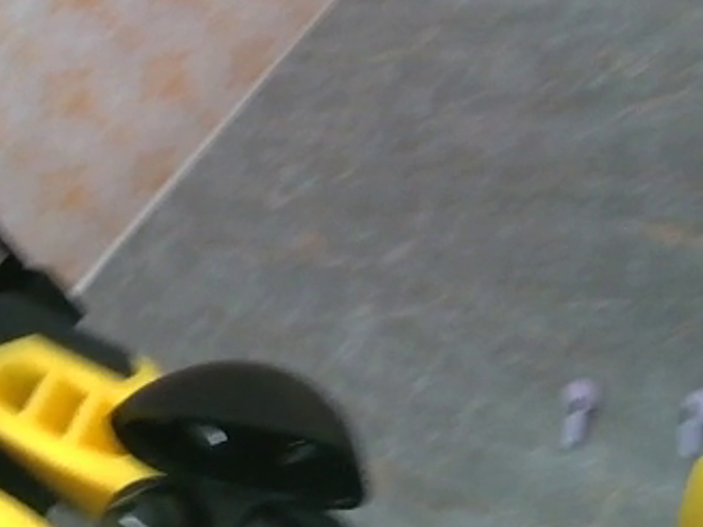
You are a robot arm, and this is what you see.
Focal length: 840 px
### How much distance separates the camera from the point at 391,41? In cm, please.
67.8 cm

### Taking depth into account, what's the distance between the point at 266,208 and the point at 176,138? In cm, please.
20.2 cm

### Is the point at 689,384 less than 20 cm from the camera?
no

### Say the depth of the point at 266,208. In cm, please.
64.9 cm

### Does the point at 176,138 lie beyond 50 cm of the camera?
yes

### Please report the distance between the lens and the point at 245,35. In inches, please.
31.4 in

